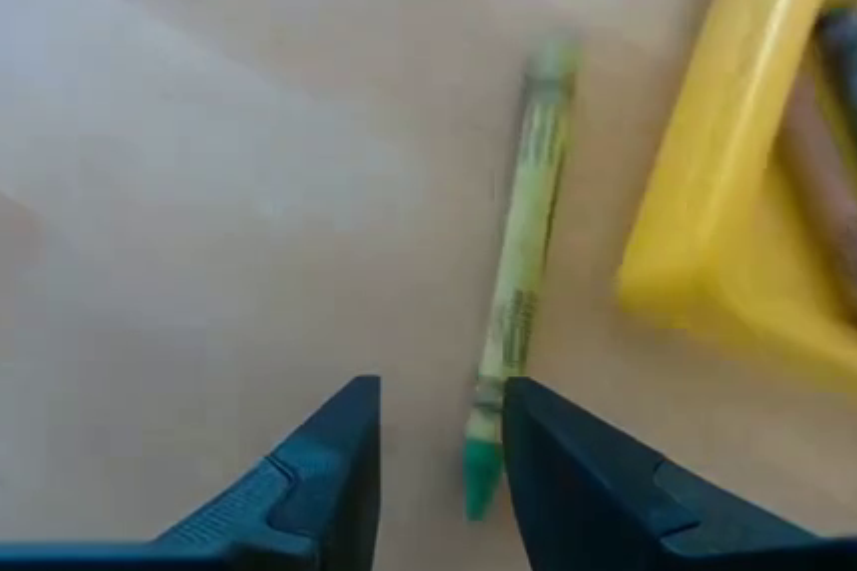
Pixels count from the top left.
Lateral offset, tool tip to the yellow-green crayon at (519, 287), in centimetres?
1.4 cm to the right
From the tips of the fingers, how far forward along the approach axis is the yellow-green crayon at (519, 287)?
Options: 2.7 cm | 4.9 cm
2.7 cm
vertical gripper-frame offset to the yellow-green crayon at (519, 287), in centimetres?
1.3 cm up
